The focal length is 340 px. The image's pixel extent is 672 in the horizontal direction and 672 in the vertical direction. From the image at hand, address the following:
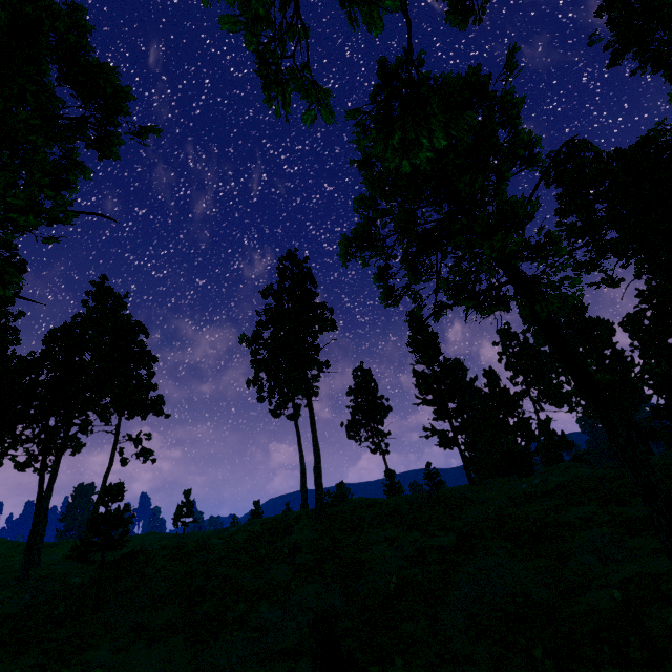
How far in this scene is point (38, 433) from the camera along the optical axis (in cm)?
2952

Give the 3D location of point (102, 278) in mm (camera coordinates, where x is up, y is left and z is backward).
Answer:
(8500, 34700, -49906)

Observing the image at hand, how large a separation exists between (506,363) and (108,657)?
2407 inches

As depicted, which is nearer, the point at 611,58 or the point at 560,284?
the point at 560,284

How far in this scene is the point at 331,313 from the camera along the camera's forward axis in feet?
134

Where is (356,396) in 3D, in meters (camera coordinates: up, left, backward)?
(-9.94, -3.37, -55.34)

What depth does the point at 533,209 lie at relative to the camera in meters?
7.33

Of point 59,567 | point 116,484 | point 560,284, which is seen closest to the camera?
point 560,284

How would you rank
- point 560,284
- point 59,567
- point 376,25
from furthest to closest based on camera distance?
point 59,567 → point 560,284 → point 376,25

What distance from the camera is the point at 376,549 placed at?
19562 mm

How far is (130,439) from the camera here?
111 feet

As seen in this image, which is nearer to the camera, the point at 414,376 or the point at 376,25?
the point at 376,25

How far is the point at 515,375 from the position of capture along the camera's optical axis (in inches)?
2218

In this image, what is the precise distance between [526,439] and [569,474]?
77.8ft

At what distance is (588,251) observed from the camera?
135ft

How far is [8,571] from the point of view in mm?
36406

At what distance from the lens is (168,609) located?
59.2 feet

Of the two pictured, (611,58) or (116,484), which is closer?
(116,484)

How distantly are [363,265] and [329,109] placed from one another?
412 inches

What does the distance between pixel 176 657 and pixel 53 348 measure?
35.6 m

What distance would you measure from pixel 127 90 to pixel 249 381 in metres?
39.8

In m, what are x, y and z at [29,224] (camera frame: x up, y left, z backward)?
(1.69, 4.63, -5.09)

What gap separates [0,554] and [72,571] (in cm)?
2701
